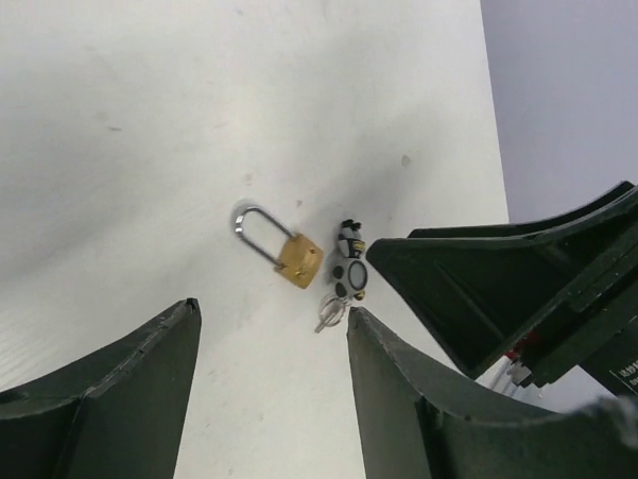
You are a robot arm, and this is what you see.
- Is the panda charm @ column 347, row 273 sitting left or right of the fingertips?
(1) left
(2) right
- (2) right
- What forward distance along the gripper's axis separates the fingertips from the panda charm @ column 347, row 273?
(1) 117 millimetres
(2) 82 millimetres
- (1) 117 millimetres
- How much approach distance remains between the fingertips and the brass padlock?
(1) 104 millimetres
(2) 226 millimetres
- (1) 104 millimetres
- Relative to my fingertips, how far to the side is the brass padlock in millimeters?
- 11 millimetres right
